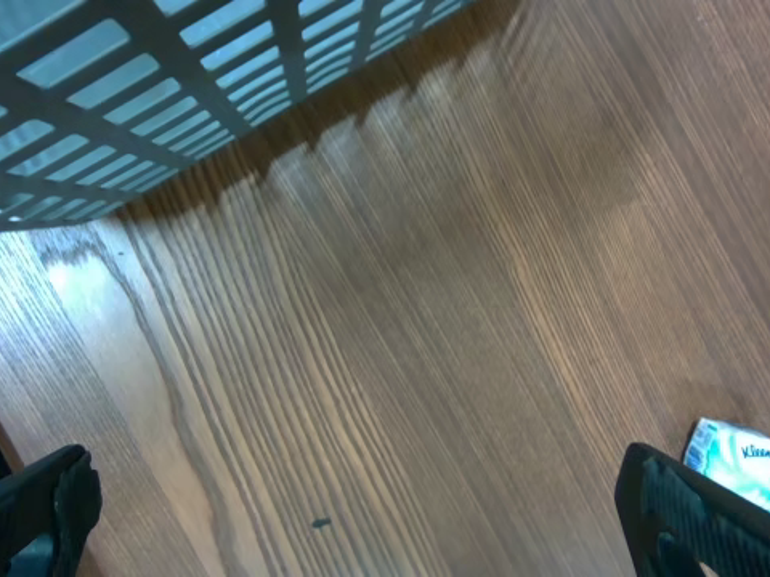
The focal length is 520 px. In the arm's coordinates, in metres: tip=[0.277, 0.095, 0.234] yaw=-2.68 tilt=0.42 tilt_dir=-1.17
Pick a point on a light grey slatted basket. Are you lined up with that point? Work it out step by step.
Light grey slatted basket: pixel (34, 104)
Going straight down, the gripper lands at: (347, 329)
Gap right in the image ≈ -0.085 m
Gap up in the image ≈ 0.081 m
Image right, in the arm's axes = (cos(yaw), sin(yaw)) = (cos(-2.68), sin(-2.68)) = (-0.895, -0.445)
Image up, in the arm's axes = (-sin(yaw), cos(yaw)) = (0.445, -0.895)
Move = gap right * image right + gap up * image up = -0.085 * (-0.895, -0.445) + 0.081 * (0.445, -0.895) = (0.112, -0.035) m
New position = tip + move = (0.277, 0.095) + (0.112, -0.035) = (0.389, 0.060) m
Length of the move = sqrt(0.112^2 + (-0.035)^2) = 0.117 m
Lined up (within 0.02 m)? 0.117 >= 0.02, so no
